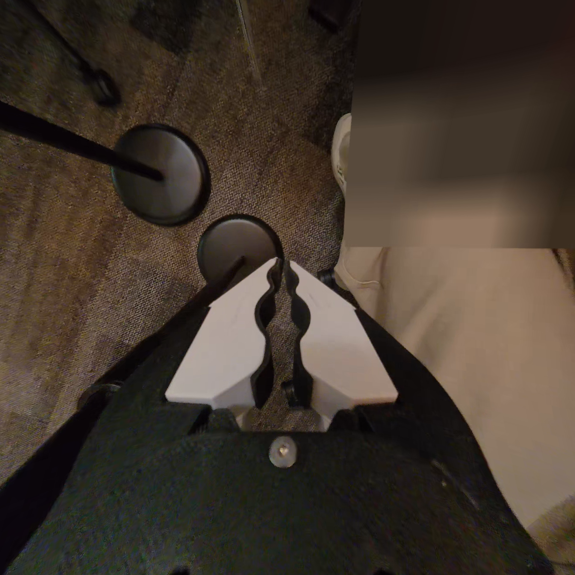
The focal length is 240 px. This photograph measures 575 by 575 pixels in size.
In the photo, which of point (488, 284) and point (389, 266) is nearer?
point (488, 284)

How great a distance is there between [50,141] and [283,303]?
1.923 ft

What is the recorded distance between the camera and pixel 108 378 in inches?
5.47

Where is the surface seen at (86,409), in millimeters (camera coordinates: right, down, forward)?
(-100, 61, 120)

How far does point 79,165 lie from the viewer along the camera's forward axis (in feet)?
2.046

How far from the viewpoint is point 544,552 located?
171mm

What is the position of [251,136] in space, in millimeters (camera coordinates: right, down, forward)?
(-95, -396, 632)

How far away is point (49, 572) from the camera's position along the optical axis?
0.037m

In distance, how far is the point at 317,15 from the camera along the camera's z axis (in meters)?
0.561

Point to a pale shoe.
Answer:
(340, 155)

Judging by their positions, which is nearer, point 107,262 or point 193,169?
point 193,169

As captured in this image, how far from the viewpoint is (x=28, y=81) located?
579 mm

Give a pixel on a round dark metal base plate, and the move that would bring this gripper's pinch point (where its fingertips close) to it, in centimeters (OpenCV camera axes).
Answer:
[236,239], offset (-14.1, -11.8, 51.6)

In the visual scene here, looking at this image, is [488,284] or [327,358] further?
[488,284]

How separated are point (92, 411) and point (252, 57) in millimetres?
441

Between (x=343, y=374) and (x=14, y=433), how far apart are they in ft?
4.210

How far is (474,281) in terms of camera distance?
0.652 ft

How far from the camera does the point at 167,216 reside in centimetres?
64.3

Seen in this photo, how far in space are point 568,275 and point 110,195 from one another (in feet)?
2.843
